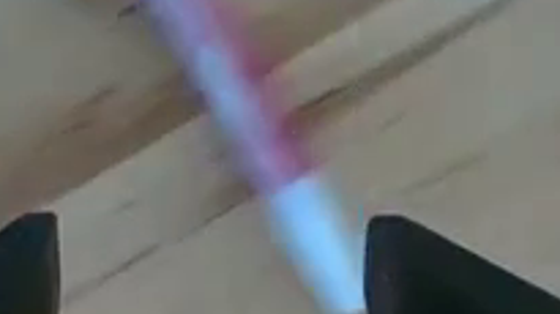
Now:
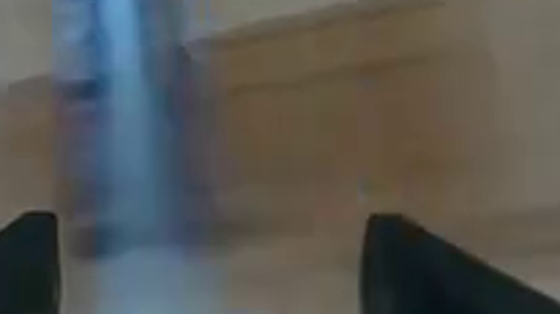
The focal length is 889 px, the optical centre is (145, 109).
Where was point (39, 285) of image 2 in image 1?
on the gripper
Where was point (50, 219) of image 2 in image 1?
on the gripper
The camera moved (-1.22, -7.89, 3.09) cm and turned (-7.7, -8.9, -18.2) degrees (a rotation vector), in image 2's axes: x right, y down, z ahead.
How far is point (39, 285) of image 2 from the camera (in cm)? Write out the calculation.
Match in image 1: it moves with the camera, so can't triangulate
Depth by eye ~ 8.9 cm
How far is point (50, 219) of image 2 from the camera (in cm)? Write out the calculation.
Match in image 1: it moves with the camera, so can't triangulate
Depth by eye ~ 10.4 cm
